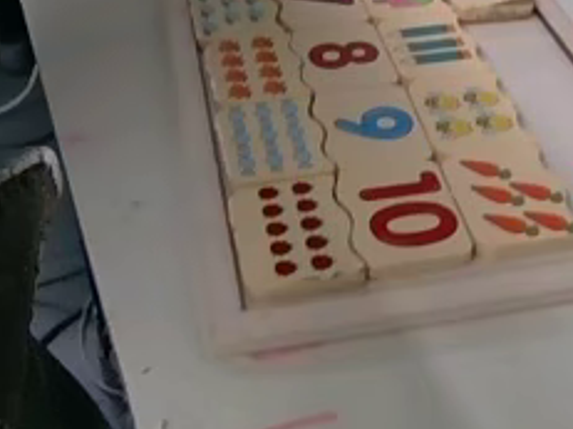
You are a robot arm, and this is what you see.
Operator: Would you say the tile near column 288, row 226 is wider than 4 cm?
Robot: No
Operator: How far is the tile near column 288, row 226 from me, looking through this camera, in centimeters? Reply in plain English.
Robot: Estimated at 23.8 cm.
